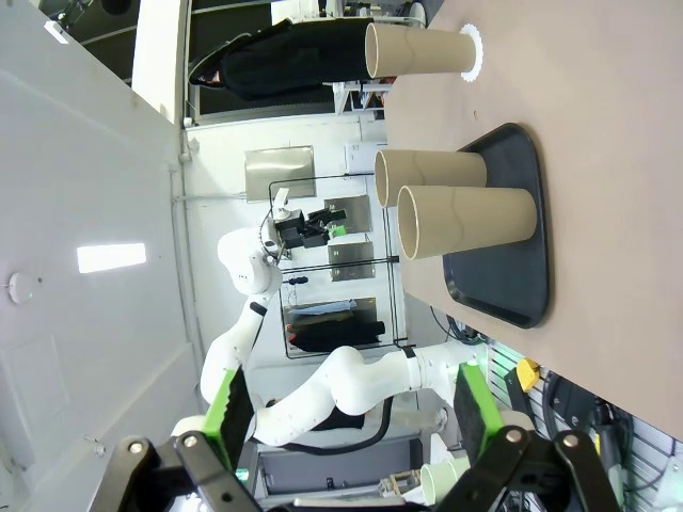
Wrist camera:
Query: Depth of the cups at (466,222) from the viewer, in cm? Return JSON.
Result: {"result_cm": 41.1}
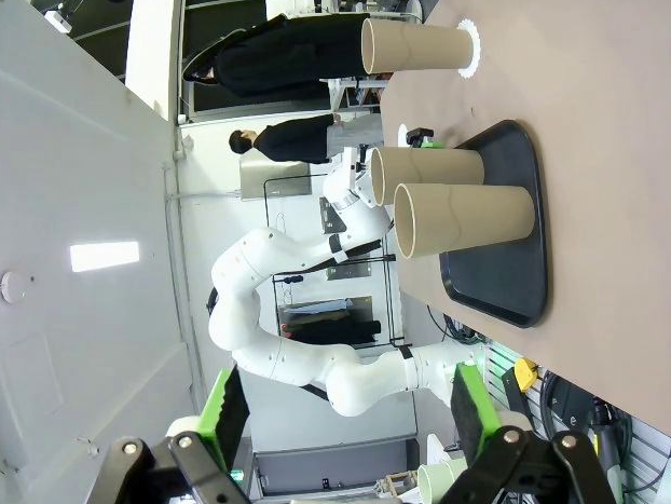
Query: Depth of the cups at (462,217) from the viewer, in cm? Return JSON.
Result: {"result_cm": 41.0}
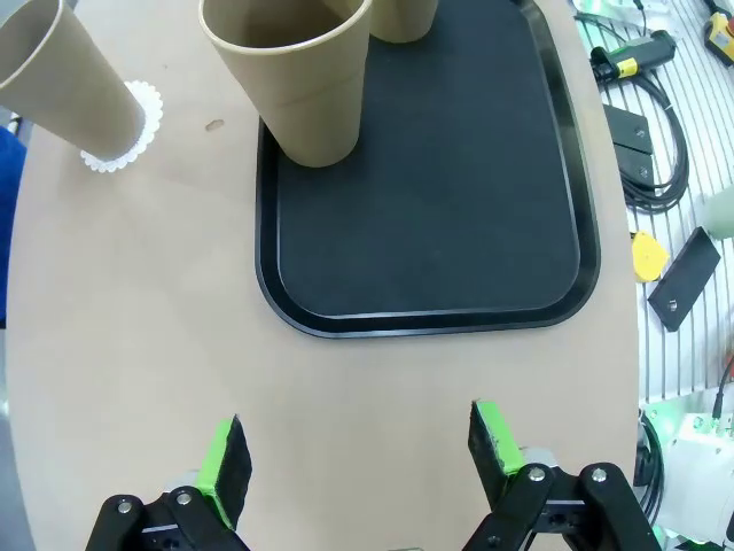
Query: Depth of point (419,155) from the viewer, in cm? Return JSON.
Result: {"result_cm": 31.4}
